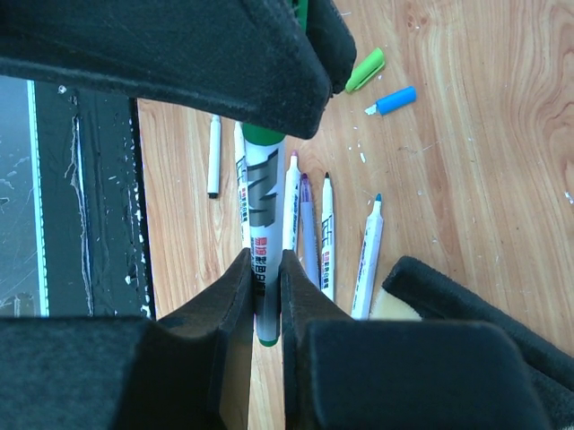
Checking: how far is the point at column 218, row 173 from my camera right now?
32 cm
Compute the norm of the vector from the point at column 218, row 173 to the point at column 16, row 193.
24 cm
Need depth of the point at column 226, row 348 from the camera.
7 cm
Work out how far the point at column 354, row 145 is from the camera's viewpoint.
30 cm
camera-to-point at column 16, row 193 minus camera-to-point at column 547, row 319?
13 cm
Between the point at column 196, row 112 and the point at column 316, row 249, which is further from where the shot was taken?
the point at column 196, row 112
